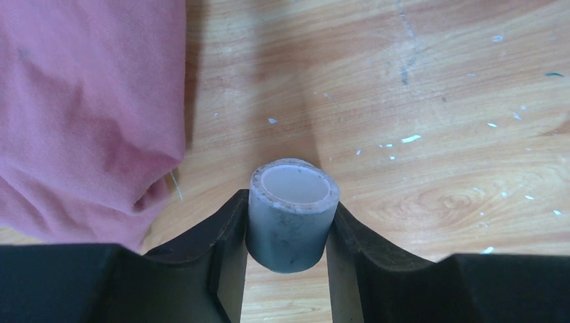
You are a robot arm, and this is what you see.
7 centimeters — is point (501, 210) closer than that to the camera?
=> nope
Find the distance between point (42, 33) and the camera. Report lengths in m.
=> 0.105 meters
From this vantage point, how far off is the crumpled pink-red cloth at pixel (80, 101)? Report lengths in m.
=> 0.122 meters
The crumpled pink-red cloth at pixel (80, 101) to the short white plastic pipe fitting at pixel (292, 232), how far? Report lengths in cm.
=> 10.5 centimeters
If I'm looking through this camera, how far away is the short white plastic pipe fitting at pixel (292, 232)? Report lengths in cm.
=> 10.7 centimeters
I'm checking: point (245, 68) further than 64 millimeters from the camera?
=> yep
